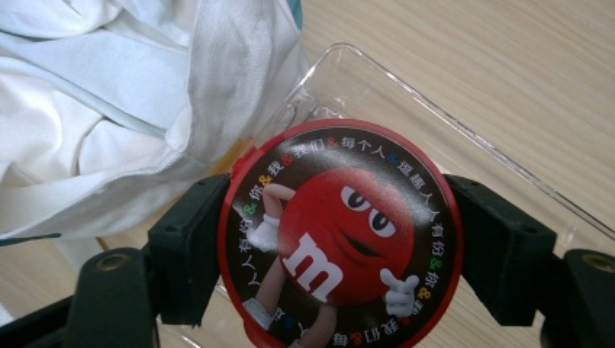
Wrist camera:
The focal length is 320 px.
How far away does the round red candy tin at pixel (x=341, y=237) sit from the point where this was shot?
2.9 inches

At what distance from the camera does the bag at pixel (x=109, y=109) appear?
8.3 inches

How far away does the surface at (x=372, y=179) sit from the point where this was shot?
3.0 inches

Verify: the surface at (x=41, y=186) has smaller depth from the camera than the surface at (x=444, y=299).
no

What is the Euclidean distance between the bag at pixel (x=109, y=109) and the round red candy tin at pixel (x=341, y=237)?
8.1 inches

Find the distance between the surface at (x=312, y=70) and the camera.
9.3 inches

Compare the depth of the surface at (x=38, y=331) and the surface at (x=113, y=132); which is closer to the camera?
the surface at (x=38, y=331)

Does the surface at (x=528, y=273) sit beyond the 5.1 inches mark from the camera?
no

